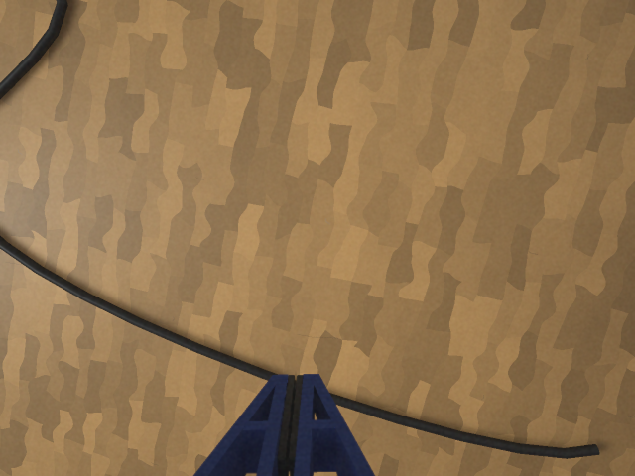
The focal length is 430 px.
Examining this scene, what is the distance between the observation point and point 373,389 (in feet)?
0.76

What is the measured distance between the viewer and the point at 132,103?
222mm

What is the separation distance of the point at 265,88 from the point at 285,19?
0.03m

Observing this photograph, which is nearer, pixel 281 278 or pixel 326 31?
pixel 326 31

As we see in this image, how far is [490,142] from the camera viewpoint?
8.06 inches

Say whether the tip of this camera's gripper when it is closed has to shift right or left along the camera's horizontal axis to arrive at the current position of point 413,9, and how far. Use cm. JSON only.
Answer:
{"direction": "right", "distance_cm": 5.1}

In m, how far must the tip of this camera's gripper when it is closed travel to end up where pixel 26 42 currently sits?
0.22

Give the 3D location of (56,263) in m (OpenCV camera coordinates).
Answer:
(-0.145, 0.014, 0.242)

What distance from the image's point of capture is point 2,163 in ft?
0.77

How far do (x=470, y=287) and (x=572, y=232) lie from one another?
5.4cm

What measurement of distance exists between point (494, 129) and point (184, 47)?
156 millimetres

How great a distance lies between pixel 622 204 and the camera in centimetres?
20.2

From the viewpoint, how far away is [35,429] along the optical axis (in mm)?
261

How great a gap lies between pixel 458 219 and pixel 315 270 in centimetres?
7.6

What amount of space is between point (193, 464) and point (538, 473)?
18.9 cm

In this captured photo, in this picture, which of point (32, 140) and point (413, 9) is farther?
point (32, 140)

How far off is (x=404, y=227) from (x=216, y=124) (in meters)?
0.11

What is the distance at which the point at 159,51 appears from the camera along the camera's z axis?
21.6 centimetres

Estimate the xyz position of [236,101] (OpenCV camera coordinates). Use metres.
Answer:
(-0.040, -0.068, 0.216)

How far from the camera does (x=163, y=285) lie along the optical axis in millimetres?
236

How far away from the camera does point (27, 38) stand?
0.22 m

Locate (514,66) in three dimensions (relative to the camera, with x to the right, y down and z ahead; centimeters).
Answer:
(9.0, -7.8, 19.8)

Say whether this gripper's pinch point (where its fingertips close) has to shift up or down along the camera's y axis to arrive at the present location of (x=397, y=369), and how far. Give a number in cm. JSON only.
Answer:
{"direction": "down", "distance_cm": 2.1}

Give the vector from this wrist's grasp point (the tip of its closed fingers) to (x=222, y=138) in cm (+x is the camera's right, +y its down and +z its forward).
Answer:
(-4.1, -9.8, 8.0)
